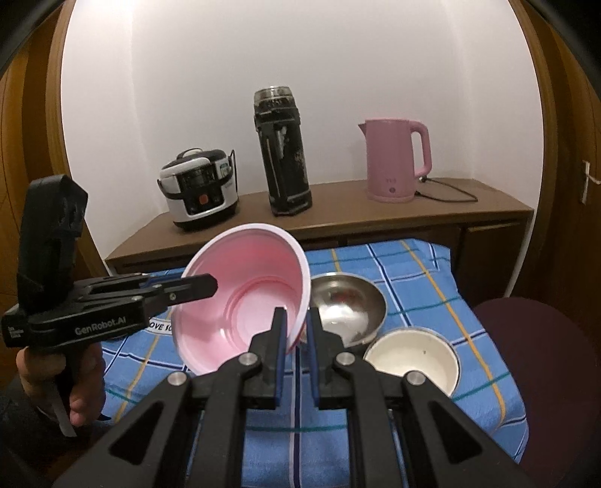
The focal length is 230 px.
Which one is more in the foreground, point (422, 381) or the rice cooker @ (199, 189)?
Point (422, 381)
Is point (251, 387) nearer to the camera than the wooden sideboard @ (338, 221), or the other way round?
Point (251, 387)
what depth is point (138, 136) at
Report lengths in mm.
Roughly 705 mm
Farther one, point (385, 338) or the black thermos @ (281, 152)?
The black thermos @ (281, 152)
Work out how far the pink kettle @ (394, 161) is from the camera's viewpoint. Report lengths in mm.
Roughly 525 mm
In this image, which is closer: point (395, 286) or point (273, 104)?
Point (395, 286)
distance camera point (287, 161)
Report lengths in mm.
Roughly 521 mm
